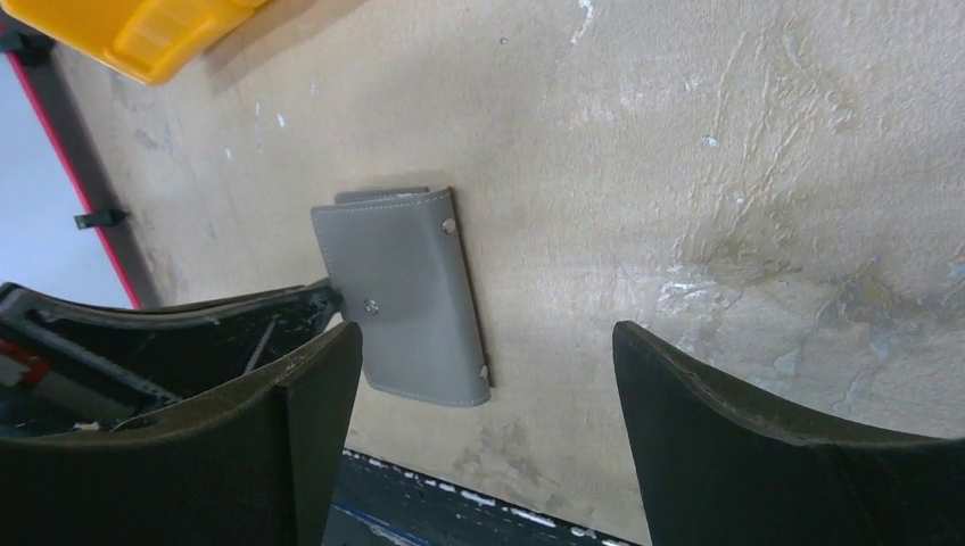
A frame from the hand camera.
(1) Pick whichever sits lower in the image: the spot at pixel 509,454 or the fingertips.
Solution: the spot at pixel 509,454
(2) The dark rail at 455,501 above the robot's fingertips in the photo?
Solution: nope
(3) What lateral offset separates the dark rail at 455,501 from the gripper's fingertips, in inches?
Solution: left: 0.8 inches
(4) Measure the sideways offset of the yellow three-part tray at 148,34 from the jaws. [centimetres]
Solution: left: 16.6 centimetres
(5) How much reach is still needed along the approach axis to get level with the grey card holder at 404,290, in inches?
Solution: approx. 2.3 inches
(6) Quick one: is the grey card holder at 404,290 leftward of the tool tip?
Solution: yep
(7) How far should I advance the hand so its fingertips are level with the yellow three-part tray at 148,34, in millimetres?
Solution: approx. 162 millimetres
